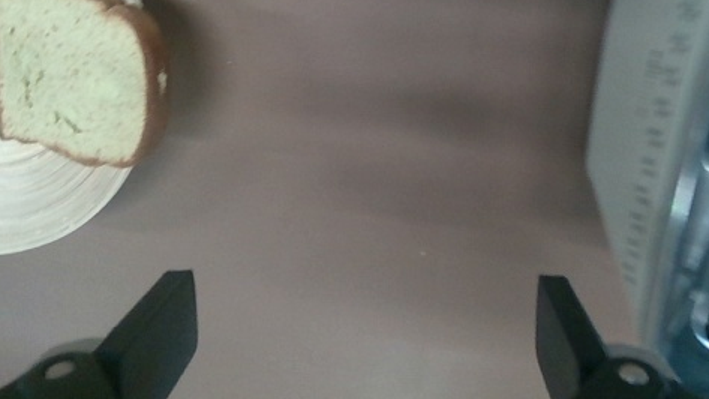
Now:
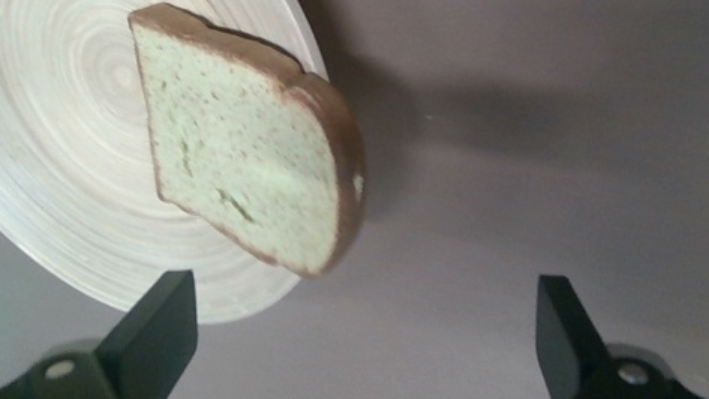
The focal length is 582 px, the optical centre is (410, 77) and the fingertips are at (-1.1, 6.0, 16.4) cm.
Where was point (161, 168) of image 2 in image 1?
[4, 109]
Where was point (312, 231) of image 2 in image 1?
[127, 123]
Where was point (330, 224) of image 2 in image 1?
[140, 111]
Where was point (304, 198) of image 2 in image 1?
[120, 96]
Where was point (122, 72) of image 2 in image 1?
out of view
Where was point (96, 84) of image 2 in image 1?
out of view
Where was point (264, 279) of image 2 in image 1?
[92, 193]
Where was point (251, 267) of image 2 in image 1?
[81, 186]
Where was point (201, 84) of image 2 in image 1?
[44, 21]
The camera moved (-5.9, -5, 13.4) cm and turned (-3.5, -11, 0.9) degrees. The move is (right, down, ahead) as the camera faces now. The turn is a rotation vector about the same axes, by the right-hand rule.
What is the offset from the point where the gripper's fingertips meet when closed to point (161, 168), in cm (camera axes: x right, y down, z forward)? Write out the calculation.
In image 1: (4, 109)
Lens distortion: small
Corrected for the turn = (4, 109) rotated by (3.5, 11, -0.9) degrees = (153, 77)
Parallax in y = 77 − 168 = -91 px
Pixels from centre = 77 − 77 = 0 px
Depth = (focal length × move down − pixels from centre × move ahead) / parallax = (582 × (-5) − 0 × 13.4) / (-91) = (-2910 − 0) / (-91) = -2910 / (-91) = 32.0 cm
Right of the camera = (x − centre x) × depth / focal length = (161 − 410) × 32.0 / 582 = -13.7 cm
Down from the camera = (y − centre y) × depth / focal length = (168 − 77) × 32.0 / 582 = 5.0 cm
From the fingertips = (right, down, depth) − fingertips = (-13.7, 5.0, 32.0) − (-1.1, 6.0, 16.4) = (-12.6, -1.0, 15.6) cm
Is that point where the fingertips would close? no
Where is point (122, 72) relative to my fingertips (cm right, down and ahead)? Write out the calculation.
In image 1: out of view, so can't triangulate
Estimated depth ≈ 33.9 cm
Right of the camera = (x − centre x) × depth / focal length = (122 − 410) × 33.9 / 582 = -16.8 cm
Down from the camera = (y − centre y) × depth / focal length = (72 − 77) × 33.9 / 582 = -0.3 cm
From the fingertips = (right, down, depth) − fingertips = (-16.8, -0.3, 33.9) − (-1.1, 6.0, 16.4) = (-15.7, -6.3, 17.5) cm
Is that point where the fingertips would close? no
